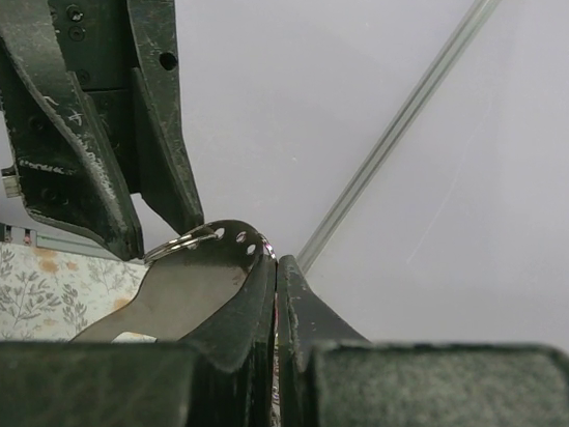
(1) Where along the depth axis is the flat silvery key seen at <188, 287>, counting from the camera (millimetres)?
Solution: 161
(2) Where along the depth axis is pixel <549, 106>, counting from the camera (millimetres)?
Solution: 777
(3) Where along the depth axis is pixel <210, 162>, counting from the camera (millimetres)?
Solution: 892
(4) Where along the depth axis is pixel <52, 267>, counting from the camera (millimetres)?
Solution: 711
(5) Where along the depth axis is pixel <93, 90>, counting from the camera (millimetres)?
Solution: 191
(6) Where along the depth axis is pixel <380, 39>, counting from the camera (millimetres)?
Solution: 883
